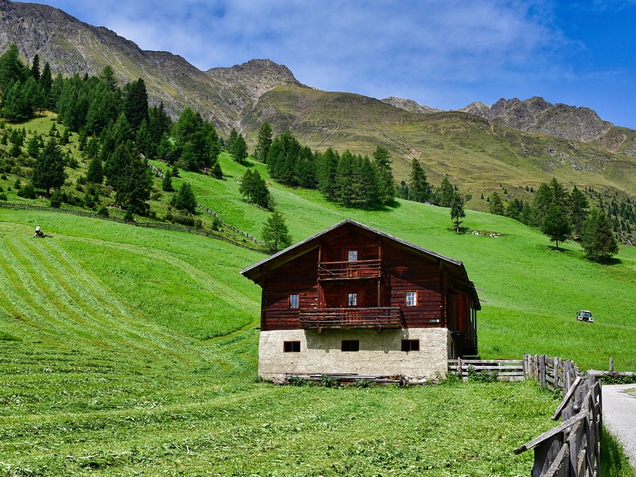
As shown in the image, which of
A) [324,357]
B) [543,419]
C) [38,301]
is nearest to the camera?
[543,419]

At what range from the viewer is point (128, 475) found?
1143 cm

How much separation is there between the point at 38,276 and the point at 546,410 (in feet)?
147

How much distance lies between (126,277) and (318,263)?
24.3 m

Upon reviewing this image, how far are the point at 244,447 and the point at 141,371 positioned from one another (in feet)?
54.1

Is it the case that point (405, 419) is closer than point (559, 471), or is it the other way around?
point (559, 471)

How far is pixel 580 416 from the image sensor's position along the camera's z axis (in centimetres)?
905

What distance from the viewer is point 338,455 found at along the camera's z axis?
45.5 feet

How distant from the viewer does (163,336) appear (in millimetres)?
42260

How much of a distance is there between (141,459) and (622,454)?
1287cm

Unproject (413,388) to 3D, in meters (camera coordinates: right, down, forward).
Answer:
(5.48, 8.70, 32.52)

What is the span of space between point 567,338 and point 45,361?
1926 inches

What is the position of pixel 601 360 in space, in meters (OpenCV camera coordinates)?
(25.46, 10.98, 51.61)

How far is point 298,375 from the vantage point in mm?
35644

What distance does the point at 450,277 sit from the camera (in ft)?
131

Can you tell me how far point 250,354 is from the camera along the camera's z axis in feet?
140

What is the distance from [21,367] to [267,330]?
53.2 feet

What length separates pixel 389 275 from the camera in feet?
124

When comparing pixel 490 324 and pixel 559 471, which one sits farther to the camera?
pixel 490 324

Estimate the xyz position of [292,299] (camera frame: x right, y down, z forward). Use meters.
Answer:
(-1.79, 4.20, 38.12)

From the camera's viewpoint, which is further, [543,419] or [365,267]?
[365,267]

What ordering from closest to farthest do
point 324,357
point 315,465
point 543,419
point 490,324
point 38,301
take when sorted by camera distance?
point 315,465
point 543,419
point 324,357
point 38,301
point 490,324

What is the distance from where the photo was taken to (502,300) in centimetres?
7479
